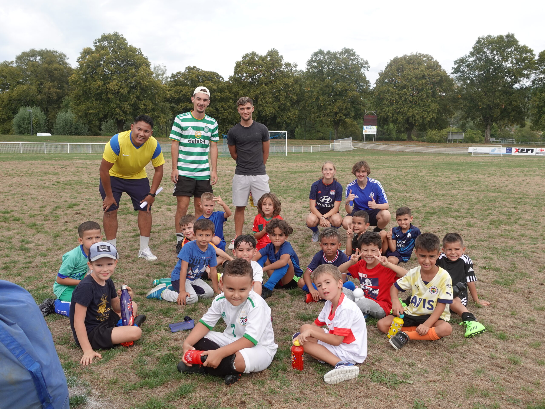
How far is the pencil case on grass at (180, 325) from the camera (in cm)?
414.5
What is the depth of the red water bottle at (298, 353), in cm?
337.1
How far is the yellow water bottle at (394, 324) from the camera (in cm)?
397.3
